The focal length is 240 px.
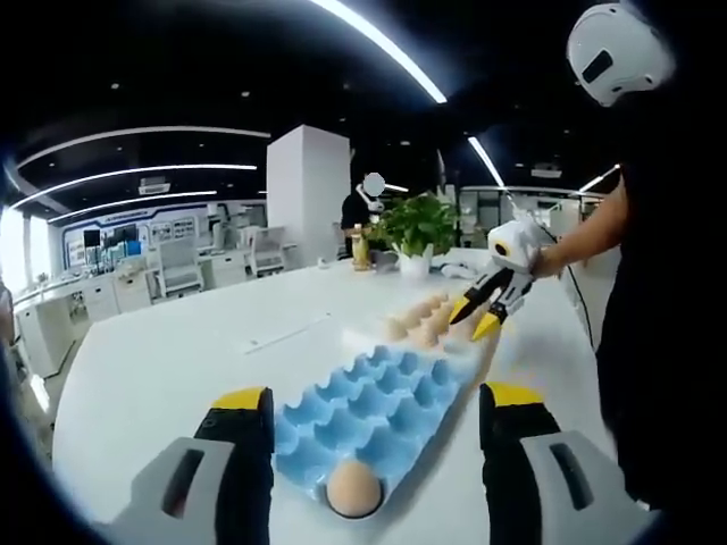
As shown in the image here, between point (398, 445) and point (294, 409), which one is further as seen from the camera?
point (294, 409)

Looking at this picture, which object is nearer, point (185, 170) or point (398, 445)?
point (398, 445)

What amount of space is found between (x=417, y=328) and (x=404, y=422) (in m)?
0.213

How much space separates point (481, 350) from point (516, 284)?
0.372ft

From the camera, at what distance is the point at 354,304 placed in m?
0.647

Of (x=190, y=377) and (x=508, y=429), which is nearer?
(x=508, y=429)

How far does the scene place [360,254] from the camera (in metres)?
1.077

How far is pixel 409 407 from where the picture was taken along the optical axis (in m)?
0.221

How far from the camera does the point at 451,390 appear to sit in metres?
0.244

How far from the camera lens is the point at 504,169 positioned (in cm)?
408.7

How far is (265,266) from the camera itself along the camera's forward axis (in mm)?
2699

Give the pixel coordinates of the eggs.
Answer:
[426,318]

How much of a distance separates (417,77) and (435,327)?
2251 mm

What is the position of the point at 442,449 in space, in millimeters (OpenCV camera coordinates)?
(72, 173, 190)

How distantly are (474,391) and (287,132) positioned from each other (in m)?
3.927

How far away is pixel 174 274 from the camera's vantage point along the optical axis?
1.765 metres

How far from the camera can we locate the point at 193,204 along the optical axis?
14.170ft

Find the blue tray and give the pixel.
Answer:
(389, 446)

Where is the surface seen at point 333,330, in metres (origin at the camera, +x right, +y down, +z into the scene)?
(-0.079, 0.110, 0.486)
